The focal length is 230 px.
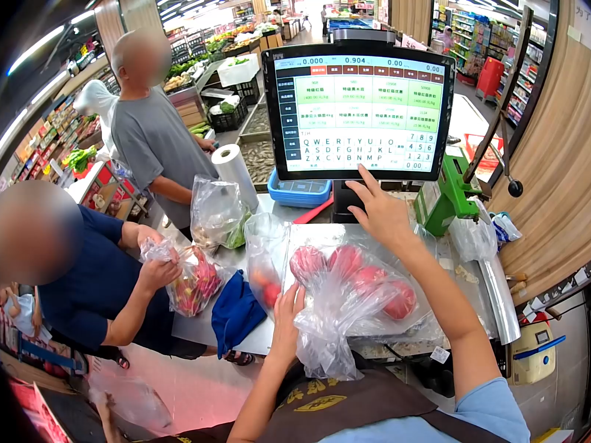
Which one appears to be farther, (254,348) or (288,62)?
(254,348)

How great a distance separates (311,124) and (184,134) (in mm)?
756

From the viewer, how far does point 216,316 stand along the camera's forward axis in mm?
619

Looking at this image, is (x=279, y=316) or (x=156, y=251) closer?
(x=279, y=316)

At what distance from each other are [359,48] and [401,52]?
0.07 meters

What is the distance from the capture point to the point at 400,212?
345 mm

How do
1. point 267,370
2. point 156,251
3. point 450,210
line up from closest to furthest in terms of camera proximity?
point 267,370 → point 156,251 → point 450,210

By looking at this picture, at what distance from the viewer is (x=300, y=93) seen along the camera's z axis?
0.36 metres

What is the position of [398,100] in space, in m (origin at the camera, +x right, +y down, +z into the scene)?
(0.177, -0.220, 0.334)

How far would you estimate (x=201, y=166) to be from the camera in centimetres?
100.8

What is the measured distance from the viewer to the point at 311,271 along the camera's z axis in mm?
444

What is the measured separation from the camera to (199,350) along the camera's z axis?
864 mm

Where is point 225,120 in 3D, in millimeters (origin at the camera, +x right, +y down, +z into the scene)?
(-900, -1261, 2573)

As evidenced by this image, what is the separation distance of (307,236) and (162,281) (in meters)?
0.40

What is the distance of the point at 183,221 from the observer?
0.99 m

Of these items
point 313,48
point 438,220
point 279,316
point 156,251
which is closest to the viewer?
point 313,48

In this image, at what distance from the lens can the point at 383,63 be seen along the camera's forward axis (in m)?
0.30

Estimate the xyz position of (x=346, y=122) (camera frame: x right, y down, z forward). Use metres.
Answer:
(0.089, -0.182, 0.380)

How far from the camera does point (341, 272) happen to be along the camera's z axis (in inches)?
15.93

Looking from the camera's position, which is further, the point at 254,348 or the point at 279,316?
the point at 254,348

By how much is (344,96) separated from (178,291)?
673 mm

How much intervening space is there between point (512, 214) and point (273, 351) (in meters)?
0.84

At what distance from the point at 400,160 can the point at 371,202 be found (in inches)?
5.18
